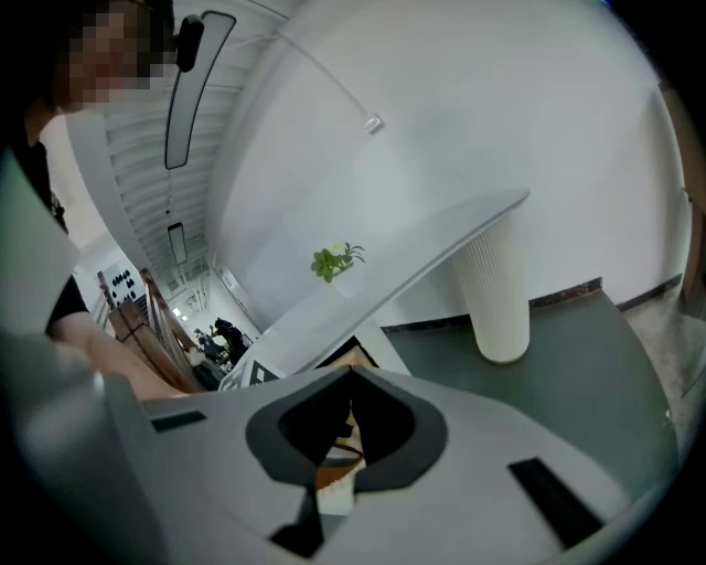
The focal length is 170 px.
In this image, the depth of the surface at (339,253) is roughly 36.1 centimetres.
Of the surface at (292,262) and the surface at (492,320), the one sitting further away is the surface at (292,262).
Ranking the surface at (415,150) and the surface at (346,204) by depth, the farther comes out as the surface at (346,204).
